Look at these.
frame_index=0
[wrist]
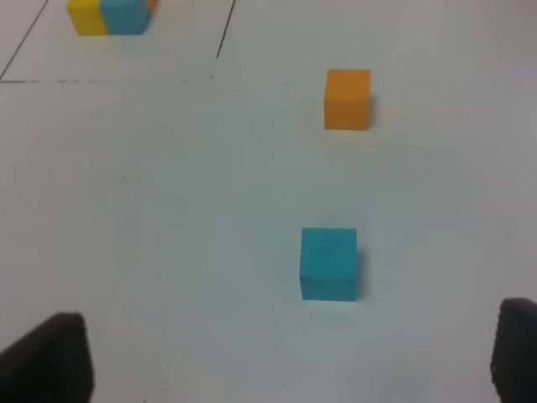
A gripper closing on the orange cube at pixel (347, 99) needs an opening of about four centimetres.
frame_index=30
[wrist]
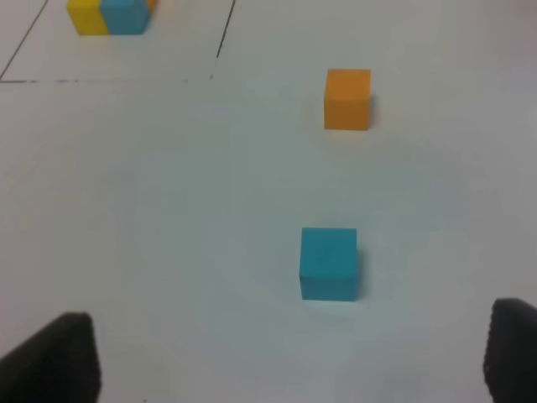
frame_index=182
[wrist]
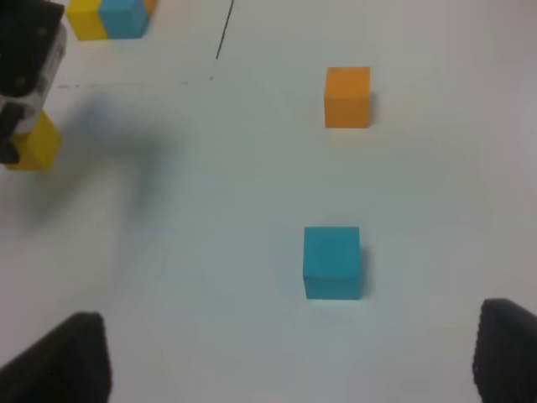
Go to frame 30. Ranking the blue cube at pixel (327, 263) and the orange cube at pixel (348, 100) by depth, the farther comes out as the orange cube.
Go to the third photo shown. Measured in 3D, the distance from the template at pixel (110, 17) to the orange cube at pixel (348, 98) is thirty centimetres.
